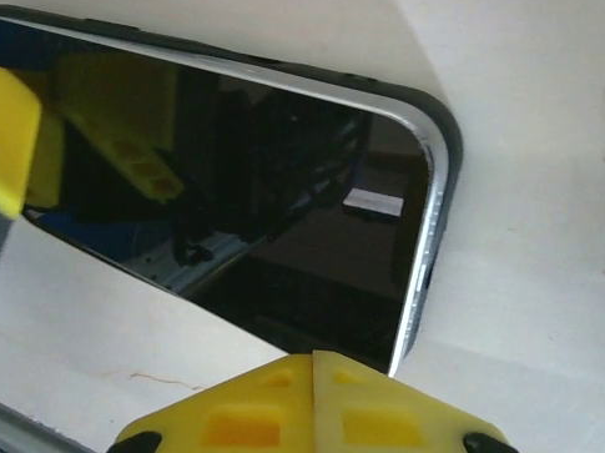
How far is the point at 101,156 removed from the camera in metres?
0.145

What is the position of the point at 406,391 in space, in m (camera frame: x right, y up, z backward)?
(0.016, -0.025, -0.077)

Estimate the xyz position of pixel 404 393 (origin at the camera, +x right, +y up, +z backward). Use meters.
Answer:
(0.016, -0.026, -0.076)

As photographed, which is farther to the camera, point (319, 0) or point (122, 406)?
point (122, 406)

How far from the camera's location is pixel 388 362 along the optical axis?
0.124 meters

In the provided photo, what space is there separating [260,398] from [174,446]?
0.015 meters

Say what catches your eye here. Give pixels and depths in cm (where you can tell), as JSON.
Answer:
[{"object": "silver band", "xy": [427, 242]}, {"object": "phone", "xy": [260, 205], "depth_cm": 12.4}]

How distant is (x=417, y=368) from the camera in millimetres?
132

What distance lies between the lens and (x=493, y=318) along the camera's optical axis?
0.115 metres

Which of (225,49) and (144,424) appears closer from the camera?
(144,424)

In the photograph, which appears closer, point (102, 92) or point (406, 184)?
point (406, 184)

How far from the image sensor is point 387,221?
0.107 meters

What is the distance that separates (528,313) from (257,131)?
0.244ft

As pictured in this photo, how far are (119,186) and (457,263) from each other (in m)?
0.099

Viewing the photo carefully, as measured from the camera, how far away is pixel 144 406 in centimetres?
20.9

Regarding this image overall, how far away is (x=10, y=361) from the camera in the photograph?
257 millimetres

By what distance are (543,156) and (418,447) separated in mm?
62

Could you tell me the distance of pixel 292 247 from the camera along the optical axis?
125 mm
